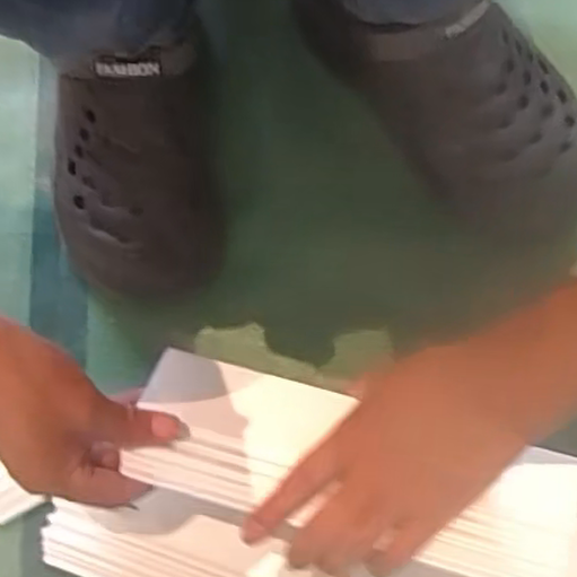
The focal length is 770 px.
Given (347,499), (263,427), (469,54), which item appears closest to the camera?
(347,499)

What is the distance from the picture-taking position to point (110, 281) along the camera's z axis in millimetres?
597

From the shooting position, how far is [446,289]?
55.7 centimetres

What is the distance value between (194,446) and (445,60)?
0.309 metres

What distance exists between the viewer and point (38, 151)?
0.650 meters

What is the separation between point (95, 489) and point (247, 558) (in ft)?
0.449

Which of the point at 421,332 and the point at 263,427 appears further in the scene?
the point at 421,332

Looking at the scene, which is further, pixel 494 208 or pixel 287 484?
pixel 494 208

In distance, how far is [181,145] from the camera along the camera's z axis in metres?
0.604

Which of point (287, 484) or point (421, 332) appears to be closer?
point (287, 484)

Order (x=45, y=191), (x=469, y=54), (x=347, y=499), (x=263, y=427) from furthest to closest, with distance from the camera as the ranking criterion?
(x=45, y=191) → (x=469, y=54) → (x=263, y=427) → (x=347, y=499)

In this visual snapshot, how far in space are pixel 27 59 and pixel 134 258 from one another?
0.656 ft

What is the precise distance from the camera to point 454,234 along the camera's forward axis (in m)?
0.554

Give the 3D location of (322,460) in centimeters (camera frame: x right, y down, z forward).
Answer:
(2.0, 10.0, 44.0)

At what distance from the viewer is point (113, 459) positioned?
0.465 meters

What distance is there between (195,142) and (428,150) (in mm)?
179

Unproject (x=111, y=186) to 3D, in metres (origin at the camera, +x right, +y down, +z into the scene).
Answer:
(-0.129, -0.072, 0.587)

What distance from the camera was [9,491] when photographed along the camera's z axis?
0.541 m

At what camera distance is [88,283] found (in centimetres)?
59.8

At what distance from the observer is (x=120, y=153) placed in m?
0.586

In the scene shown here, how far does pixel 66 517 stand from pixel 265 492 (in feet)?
0.573

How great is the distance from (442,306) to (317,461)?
172 mm

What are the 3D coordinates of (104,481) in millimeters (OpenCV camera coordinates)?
(-108, 114, 450)
